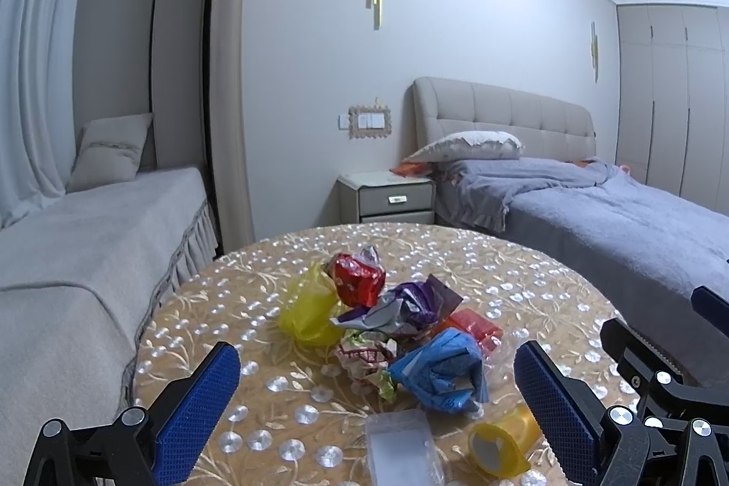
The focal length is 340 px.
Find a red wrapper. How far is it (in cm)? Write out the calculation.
Location: (360, 282)
Edges: (344, 303), (361, 261)
Apparent span = √((361 − 344)² + (303 − 261)²) = 45 px
True span ≈ 5.5 cm
Distance = focal length × true span / apparent span = 340 × 5.5 / 45 = 41.6 cm
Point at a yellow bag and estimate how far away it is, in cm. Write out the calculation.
Location: (305, 317)
Edges: (283, 310), (340, 303)
Apparent span = √((340 − 283)² + (310 − 303)²) = 57 px
True span ≈ 7.0 cm
Distance = focal length × true span / apparent span = 340 × 7.0 / 57 = 41.8 cm
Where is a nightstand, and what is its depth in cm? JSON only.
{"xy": [380, 196], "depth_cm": 180.9}
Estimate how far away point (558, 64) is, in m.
2.28
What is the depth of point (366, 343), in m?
0.33
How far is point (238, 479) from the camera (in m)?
0.23
